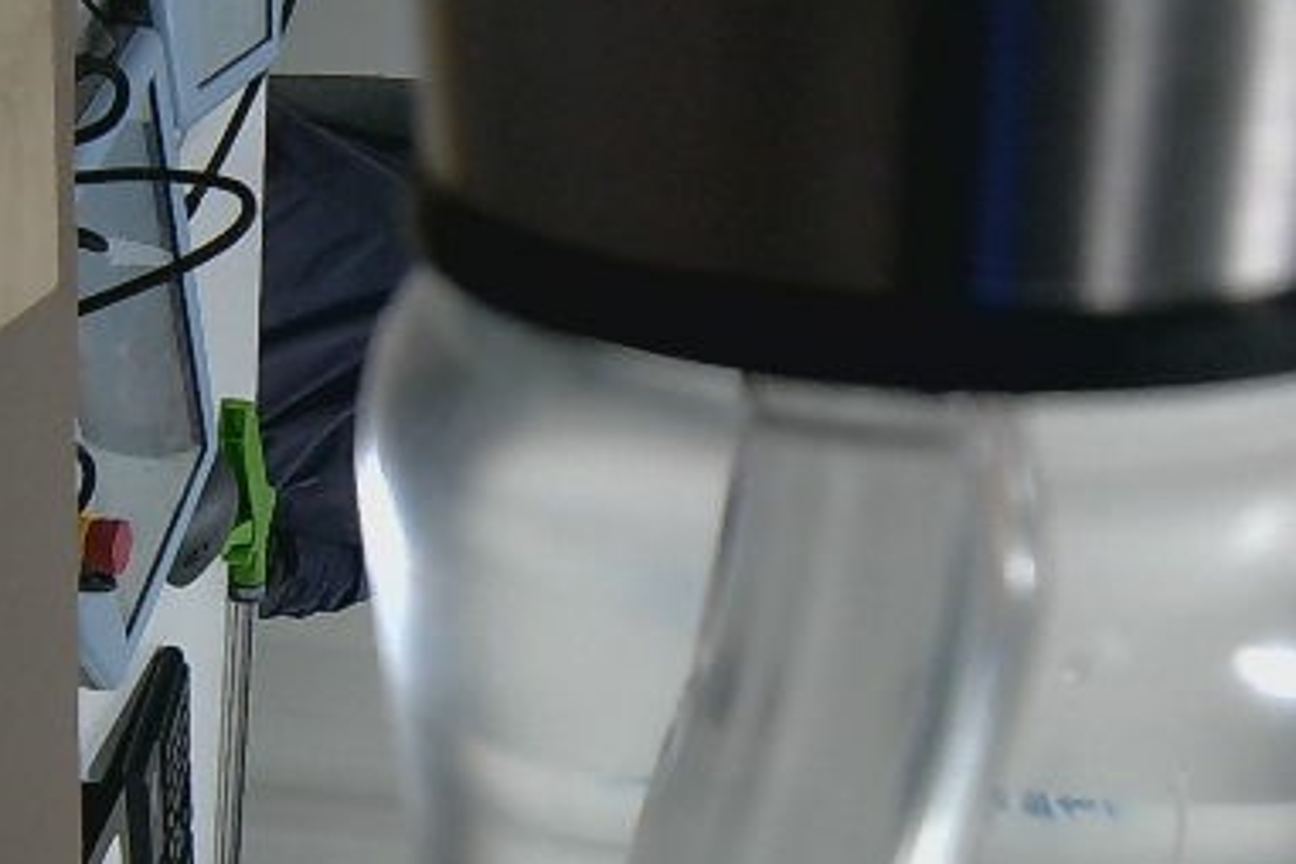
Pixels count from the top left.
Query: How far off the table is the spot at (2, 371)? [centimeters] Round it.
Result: It's 0 cm up.
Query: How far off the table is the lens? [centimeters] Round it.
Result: It's 18 cm up.
